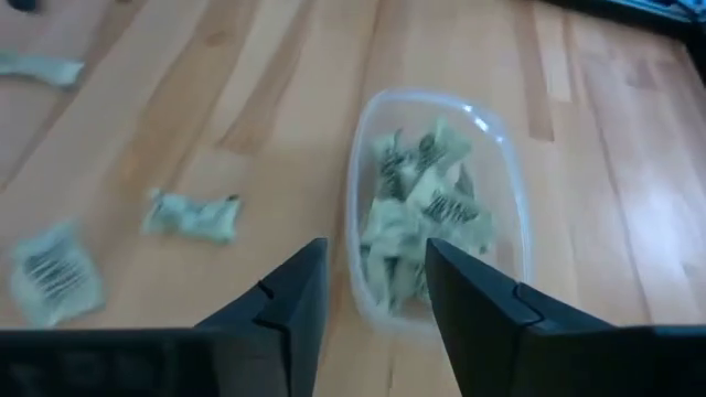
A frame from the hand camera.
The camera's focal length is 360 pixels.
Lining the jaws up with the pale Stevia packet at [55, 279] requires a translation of 0.158 metres to the left and 0.045 metres down.
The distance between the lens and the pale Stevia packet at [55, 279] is 0.178 metres.
